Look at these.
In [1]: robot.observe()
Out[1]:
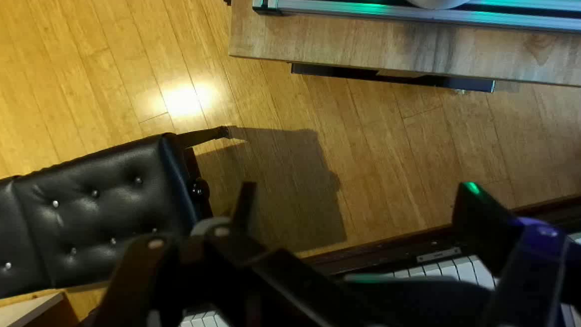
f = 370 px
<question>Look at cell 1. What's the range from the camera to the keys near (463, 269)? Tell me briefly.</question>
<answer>It's roughly 56.7 cm from the lens.</answer>
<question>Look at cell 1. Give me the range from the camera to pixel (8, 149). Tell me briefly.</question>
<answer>Roughly 163.0 cm from the viewpoint.</answer>
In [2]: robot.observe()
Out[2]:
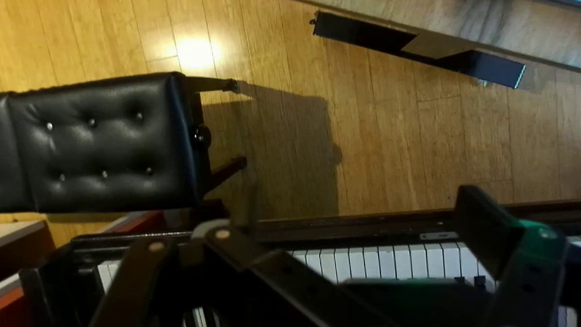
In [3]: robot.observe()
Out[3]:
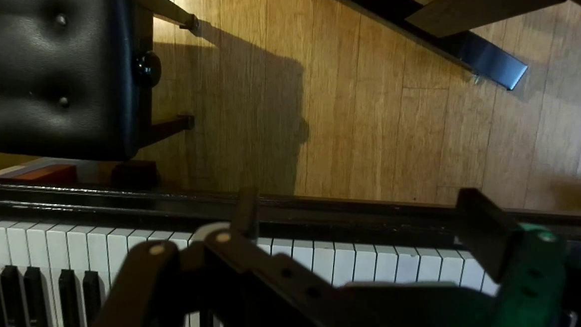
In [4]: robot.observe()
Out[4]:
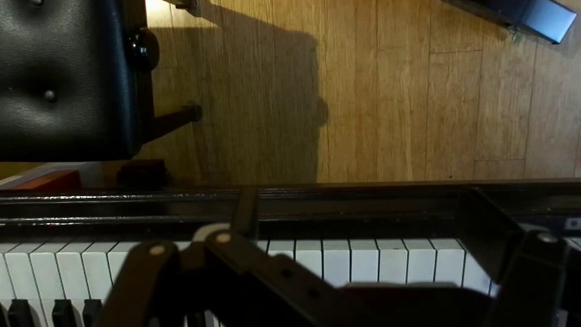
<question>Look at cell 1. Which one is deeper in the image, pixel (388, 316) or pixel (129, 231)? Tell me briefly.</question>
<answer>Pixel (129, 231), I'd say.</answer>
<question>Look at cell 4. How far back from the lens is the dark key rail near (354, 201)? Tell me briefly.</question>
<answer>I'd say 35.3 cm.</answer>
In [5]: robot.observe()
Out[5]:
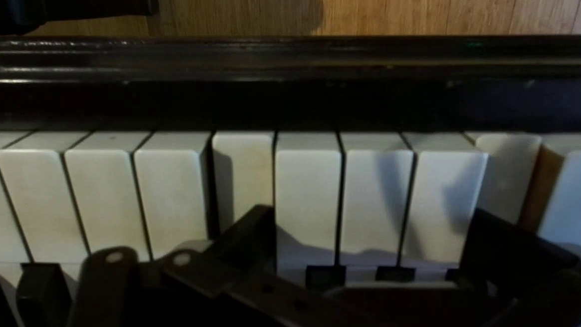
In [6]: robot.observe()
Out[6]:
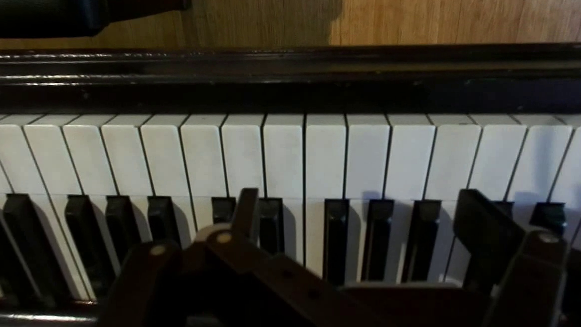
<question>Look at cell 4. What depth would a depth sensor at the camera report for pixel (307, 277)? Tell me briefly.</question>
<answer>8.9 cm, roughly.</answer>
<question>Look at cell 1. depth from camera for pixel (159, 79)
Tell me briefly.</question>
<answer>It's 144.4 cm away.</answer>
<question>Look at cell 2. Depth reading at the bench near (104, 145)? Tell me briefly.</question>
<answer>The depth is 97.1 cm.</answer>
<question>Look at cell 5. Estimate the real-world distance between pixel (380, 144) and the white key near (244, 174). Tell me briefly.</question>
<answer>Somewhere around 4.9 cm.</answer>
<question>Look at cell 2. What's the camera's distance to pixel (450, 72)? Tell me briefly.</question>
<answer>119.0 cm from the camera.</answer>
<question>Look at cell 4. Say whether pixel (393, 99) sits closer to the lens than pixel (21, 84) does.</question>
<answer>No</answer>
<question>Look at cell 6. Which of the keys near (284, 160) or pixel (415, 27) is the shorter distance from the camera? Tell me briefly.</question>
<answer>The closer one is the keys near (284, 160).</answer>
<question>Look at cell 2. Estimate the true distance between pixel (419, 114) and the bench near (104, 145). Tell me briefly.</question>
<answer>~97.2 cm</answer>
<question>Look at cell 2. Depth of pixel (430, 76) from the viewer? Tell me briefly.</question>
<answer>It's roughly 120.4 cm from the lens.</answer>
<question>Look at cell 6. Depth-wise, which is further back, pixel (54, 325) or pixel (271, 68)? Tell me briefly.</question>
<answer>Pixel (54, 325) is more distant.</answer>
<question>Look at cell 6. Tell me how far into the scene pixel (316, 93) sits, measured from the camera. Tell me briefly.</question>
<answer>About 21.4 cm.</answer>
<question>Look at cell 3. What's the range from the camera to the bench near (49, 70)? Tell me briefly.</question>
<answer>Close to 67.3 cm.</answer>
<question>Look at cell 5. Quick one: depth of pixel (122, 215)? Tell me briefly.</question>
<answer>Estimated at 13.2 cm.</answer>
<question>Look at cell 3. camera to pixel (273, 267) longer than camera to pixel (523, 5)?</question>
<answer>No</answer>
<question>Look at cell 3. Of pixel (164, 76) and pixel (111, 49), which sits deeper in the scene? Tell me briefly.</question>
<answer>Pixel (164, 76) is the more distant one.</answer>
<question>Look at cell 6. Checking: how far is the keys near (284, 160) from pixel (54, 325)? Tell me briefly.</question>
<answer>Somewhere around 21.2 cm.</answer>
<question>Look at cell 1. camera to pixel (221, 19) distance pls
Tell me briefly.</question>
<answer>The depth is 135.4 cm.</answer>
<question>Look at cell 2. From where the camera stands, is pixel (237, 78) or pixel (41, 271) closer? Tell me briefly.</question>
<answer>Pixel (41, 271) is closer to the camera.</answer>
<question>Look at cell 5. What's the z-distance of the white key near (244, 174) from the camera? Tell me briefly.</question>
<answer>13.3 cm.</answer>
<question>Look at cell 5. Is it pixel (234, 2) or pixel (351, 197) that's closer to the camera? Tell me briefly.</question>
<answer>pixel (351, 197)</answer>
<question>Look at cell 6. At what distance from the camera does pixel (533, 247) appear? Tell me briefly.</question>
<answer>11.1 cm from the camera.</answer>
